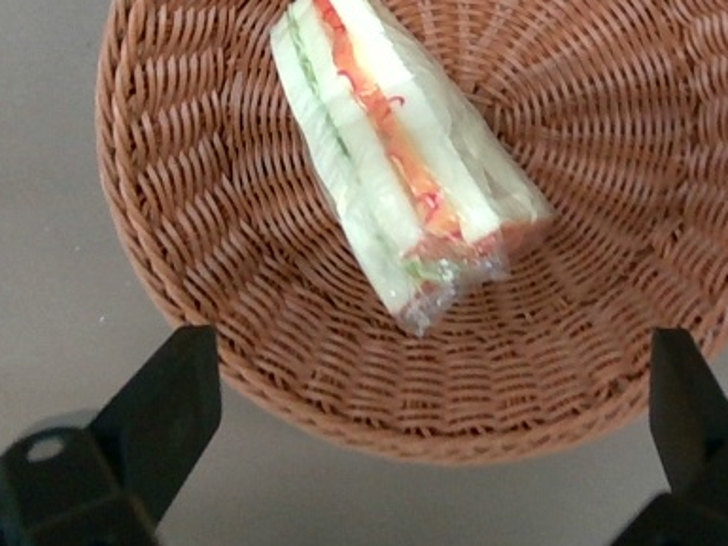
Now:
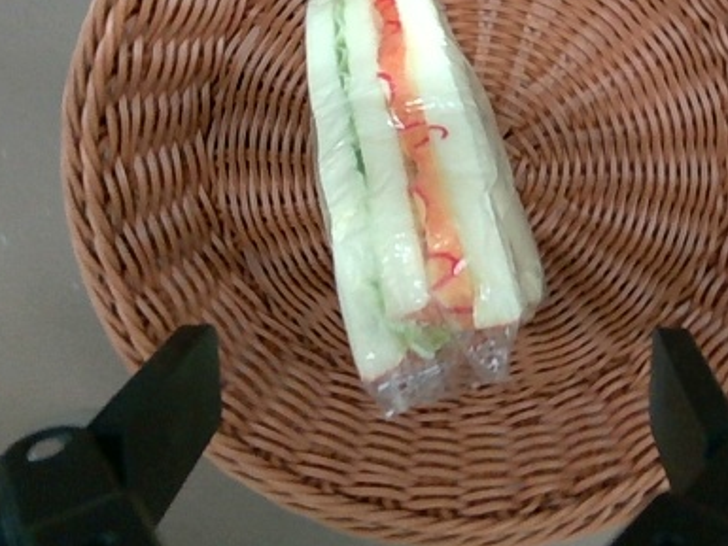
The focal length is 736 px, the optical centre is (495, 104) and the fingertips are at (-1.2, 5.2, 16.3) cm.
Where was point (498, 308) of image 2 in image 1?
[482, 224]
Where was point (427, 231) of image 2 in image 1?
[409, 182]
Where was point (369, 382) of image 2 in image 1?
[397, 314]
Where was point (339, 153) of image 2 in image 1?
[325, 146]
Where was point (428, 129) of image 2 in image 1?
[388, 102]
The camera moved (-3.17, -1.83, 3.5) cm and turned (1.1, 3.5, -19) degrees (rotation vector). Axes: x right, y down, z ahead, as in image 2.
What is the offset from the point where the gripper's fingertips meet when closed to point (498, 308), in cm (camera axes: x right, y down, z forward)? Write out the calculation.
Same point in image 1: (482, 224)
Lens distortion: small
Without the rotation = (482, 224) rotated by (-1.1, -3.5, 19) degrees = (397, 221)
Shift in x = 397 - 498 = -101 px
Pixels from centre = 397 - 495 = -98 px
Depth = (focal length * move right - pixels from centre * move ahead) / shift = (736 * (-3.17) - (-98) * 3.5) / (-101) = (-2333.12 - (-343)) / (-101) = -1990.12 / (-101) = 19.7 cm
Right of the camera = (x - centre x) * depth / focal length = (498 - 495) * 19.7 / 736 = 0.1 cm
Down from the camera = (y - centre y) * depth / focal length = (308 - 104) * 19.7 / 736 = 5.5 cm
From the fingertips = (right, down, depth) - fingertips = (0.1, 5.5, 19.7) - (-1.2, 5.2, 16.3) = (1.3, 0.3, 3.4) cm
Would closing now pinch that exact spot? no
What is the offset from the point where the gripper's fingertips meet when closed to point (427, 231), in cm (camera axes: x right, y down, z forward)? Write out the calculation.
Same point in image 1: (409, 182)
Lens distortion: small
Without the rotation = (409, 182) rotated by (-1.1, -3.5, 19) degrees = (340, 157)
Shift in x = 340 - 427 = -87 px
Pixels from centre = 340 - 495 = -155 px
Depth = (focal length * move right - pixels from centre * move ahead) / shift = (736 * (-3.17) - (-155) * 3.5) / (-87) = (-2333.12 - (-542.5)) / (-87) = -1790.62 / (-87) = 20.6 cm
Right of the camera = (x - centre x) * depth / focal length = (427 - 495) * 20.6 / 736 = -1.9 cm
Down from the camera = (y - centre y) * depth / focal length = (231 - 104) * 20.6 / 736 = 3.6 cm
From the fingertips = (right, down, depth) - fingertips = (-1.9, 3.6, 20.6) - (-1.2, 5.2, 16.3) = (-0.7, -1.6, 4.3) cm
Would closing now pinch that exact spot? no
